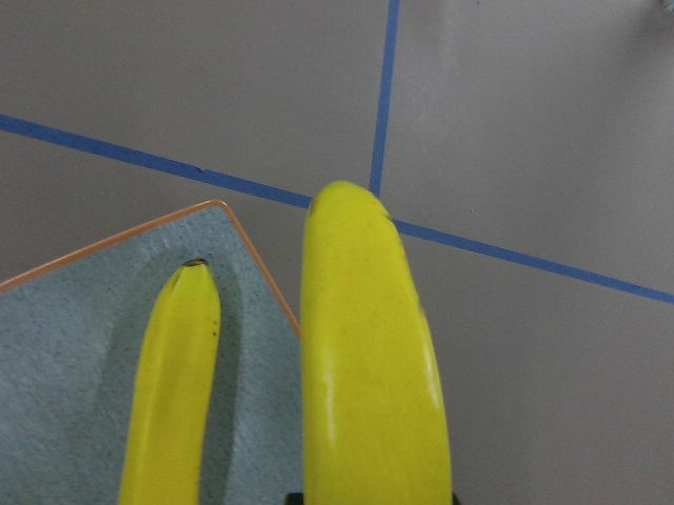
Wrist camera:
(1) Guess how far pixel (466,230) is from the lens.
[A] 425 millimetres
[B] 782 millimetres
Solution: A
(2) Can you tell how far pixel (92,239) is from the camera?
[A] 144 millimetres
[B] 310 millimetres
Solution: B
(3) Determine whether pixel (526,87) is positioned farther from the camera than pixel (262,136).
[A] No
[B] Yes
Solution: B
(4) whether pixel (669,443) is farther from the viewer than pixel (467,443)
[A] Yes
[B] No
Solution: A
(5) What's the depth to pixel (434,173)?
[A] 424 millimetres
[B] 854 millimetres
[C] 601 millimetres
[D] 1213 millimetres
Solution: A
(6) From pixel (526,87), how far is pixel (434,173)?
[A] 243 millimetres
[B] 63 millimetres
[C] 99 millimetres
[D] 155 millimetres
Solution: D
